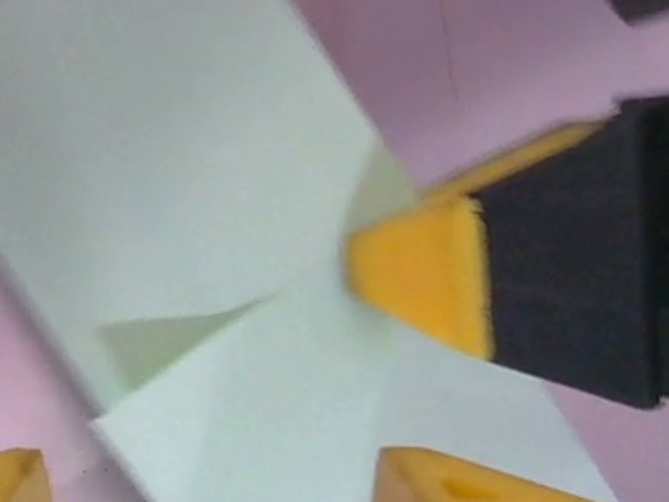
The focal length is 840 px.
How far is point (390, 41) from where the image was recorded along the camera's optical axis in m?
0.330

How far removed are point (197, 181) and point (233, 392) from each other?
54 millimetres

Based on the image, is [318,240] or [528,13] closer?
[318,240]

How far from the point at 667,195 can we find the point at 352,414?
0.089 meters

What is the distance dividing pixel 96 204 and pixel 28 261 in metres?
0.025

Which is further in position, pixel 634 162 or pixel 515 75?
pixel 515 75

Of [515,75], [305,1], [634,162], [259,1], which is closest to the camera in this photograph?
[634,162]

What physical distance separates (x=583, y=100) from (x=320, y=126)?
0.236 metres

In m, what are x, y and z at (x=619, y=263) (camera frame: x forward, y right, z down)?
(0.177, 0.055, 0.002)

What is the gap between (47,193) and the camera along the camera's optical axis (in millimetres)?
209

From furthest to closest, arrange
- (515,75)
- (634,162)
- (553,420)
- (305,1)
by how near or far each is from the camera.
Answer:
(515,75) → (305,1) → (553,420) → (634,162)

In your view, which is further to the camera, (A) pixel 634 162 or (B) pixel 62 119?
(B) pixel 62 119

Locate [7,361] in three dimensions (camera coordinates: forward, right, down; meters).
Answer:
(0.212, -0.086, 0.029)

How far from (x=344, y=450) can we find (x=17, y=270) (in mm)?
97

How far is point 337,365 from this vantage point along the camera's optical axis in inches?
8.44

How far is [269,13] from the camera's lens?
20.2 cm

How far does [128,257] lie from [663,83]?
1.122ft

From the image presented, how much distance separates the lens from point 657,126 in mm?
176

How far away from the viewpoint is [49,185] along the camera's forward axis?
0.209 metres

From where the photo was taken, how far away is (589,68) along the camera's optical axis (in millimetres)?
415

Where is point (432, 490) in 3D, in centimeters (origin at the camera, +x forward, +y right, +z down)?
(8.3, 0.9, 2.2)

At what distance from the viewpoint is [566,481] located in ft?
0.765

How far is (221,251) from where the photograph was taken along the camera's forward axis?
20.9 cm
